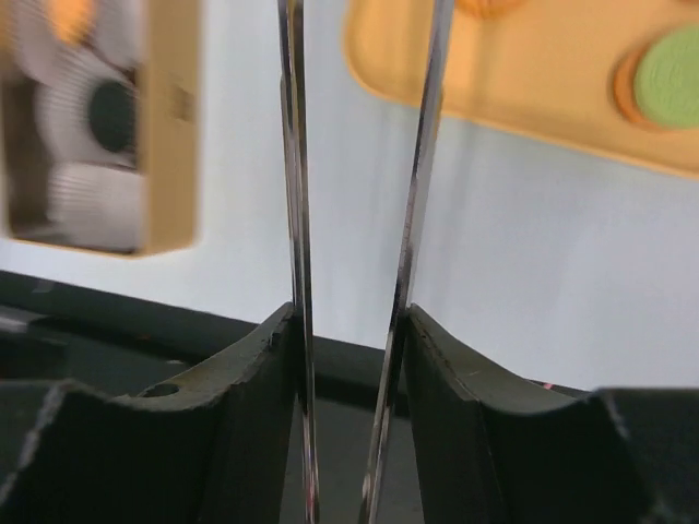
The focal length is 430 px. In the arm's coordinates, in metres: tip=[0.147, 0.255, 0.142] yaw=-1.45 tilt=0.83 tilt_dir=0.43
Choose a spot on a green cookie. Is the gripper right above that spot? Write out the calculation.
Green cookie: pixel (666, 84)
Spot straight below the gripper: (413, 273)
Offset right in the image ~ 0.120 m
Offset up in the image ~ 0.093 m
Image right, in the arm's axes = (cos(yaw), sin(yaw)) = (cos(-1.45), sin(-1.45)) = (0.121, -0.993)
Image up, in the arm's axes = (-sin(yaw), cos(yaw)) = (0.993, 0.121)
Move = offset right * image right + offset up * image up = 0.120 * (0.121, -0.993) + 0.093 * (0.993, 0.121) = (0.107, -0.108) m
Goal = tip + move = (0.147, 0.255) + (0.107, -0.108) = (0.254, 0.147) m
Distance to move = sqrt(0.107**2 + (-0.108)**2) = 0.152 m
Lined up (within 0.02 m)? 0.152 >= 0.02, so no
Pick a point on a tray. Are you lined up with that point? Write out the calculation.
Tray: pixel (530, 71)
Spot straight below the gripper: (413, 273)
Offset right in the image ~ 0.063 m
Offset up in the image ~ 0.109 m
Image right, in the arm's axes = (cos(yaw), sin(yaw)) = (cos(-1.45), sin(-1.45)) = (0.121, -0.993)
Image up, in the arm's axes = (-sin(yaw), cos(yaw)) = (0.993, 0.121)
Move = offset right * image right + offset up * image up = 0.063 * (0.121, -0.993) + 0.109 * (0.993, 0.121) = (0.116, -0.049) m
Goal = tip + move = (0.147, 0.255) + (0.116, -0.049) = (0.263, 0.206) m
Distance to move = sqrt(0.116**2 + (-0.049)**2) = 0.126 m
Lined up (within 0.02 m)? 0.126 >= 0.02, so no
